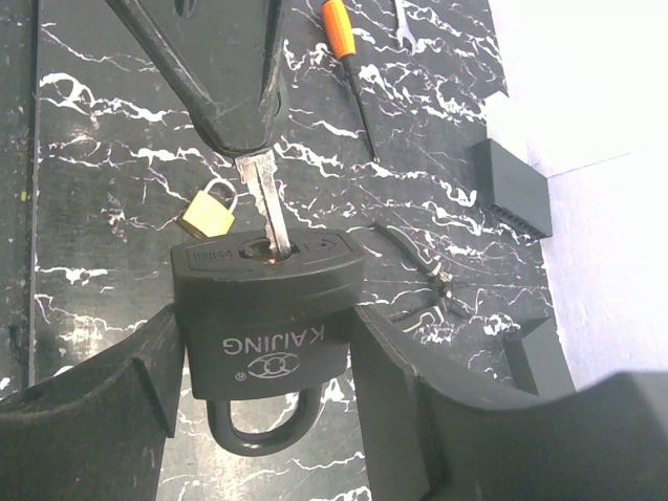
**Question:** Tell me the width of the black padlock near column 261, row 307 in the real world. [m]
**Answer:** 0.047

